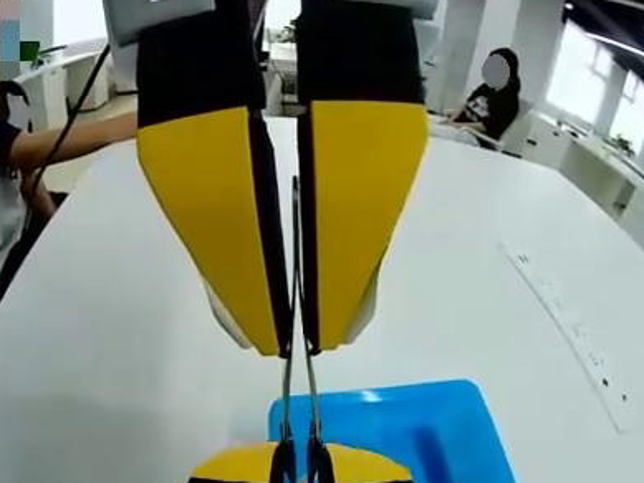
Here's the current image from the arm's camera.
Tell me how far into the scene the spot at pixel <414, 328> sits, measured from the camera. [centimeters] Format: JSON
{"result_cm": 28.4}
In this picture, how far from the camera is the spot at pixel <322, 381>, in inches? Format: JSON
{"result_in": 9.0}
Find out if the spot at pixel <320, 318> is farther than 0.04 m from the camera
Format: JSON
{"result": true}
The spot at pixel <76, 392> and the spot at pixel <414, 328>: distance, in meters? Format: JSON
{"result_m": 0.269}
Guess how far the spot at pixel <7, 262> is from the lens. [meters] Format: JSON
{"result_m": 0.518}
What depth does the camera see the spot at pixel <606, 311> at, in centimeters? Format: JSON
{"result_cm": 35.7}
